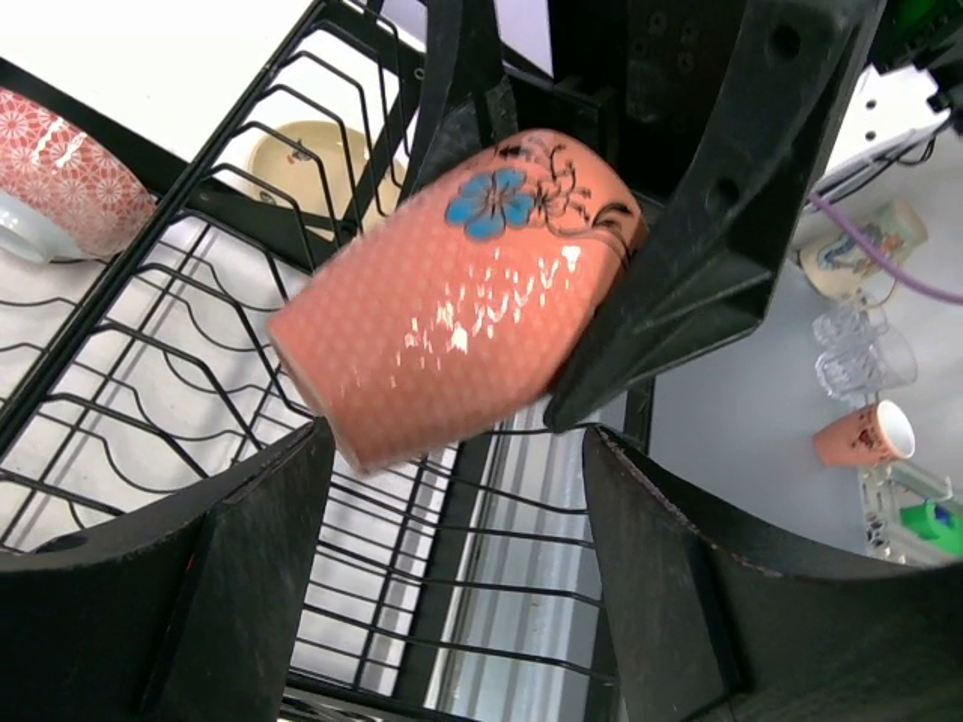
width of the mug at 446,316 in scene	7.0 centimetres.
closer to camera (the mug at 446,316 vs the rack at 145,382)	The mug.
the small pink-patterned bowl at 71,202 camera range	32.0 centimetres.
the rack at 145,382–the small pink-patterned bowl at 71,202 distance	11.8 centimetres.
